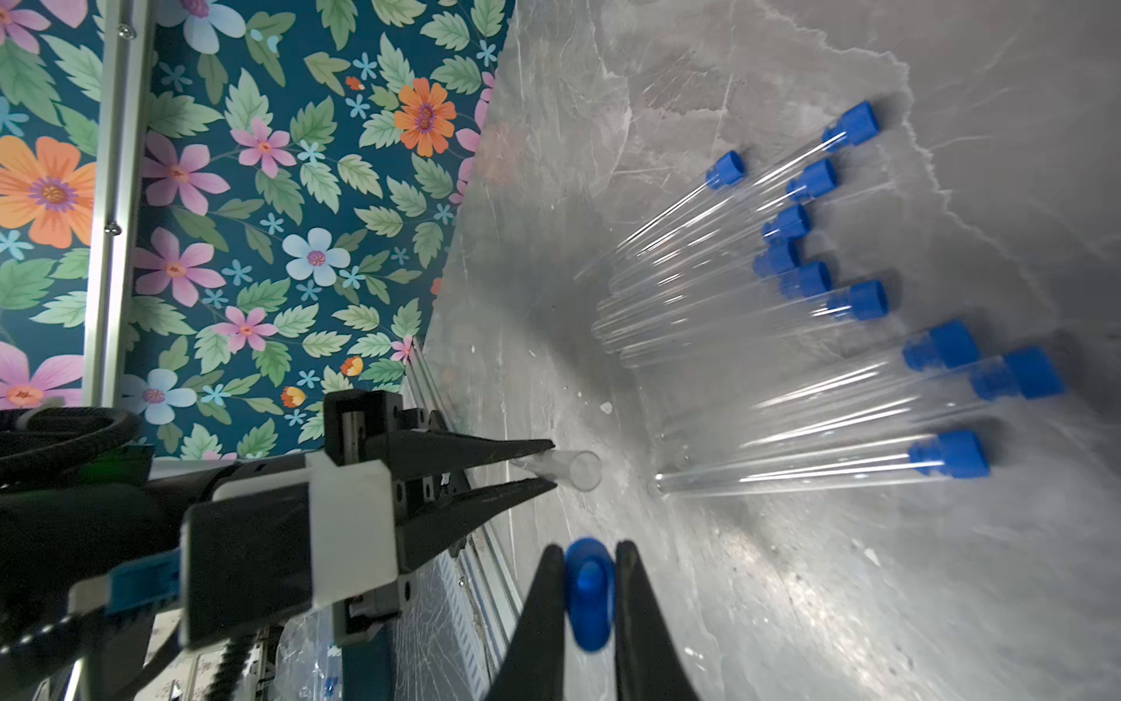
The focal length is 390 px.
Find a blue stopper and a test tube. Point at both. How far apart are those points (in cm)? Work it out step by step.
Blue stopper: at (589, 565), depth ≈ 8.7 cm
Test tube: at (920, 456), depth ≈ 14.6 cm
Gap across the image ≈ 12.5 cm
Depth gap = 14.6 − 8.7 = 5.9 cm
Straight-line distance = √(gap across the image² + depth gap²) = √(12.5² + 5.9²) = 13.8 cm
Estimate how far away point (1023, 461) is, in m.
0.133
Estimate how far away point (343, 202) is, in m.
0.615
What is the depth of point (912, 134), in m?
0.170
